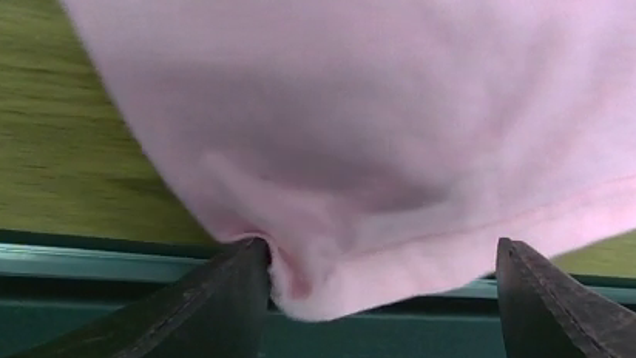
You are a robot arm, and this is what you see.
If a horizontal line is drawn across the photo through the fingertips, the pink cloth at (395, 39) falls above it.
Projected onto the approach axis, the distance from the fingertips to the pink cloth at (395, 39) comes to 0.03 m.
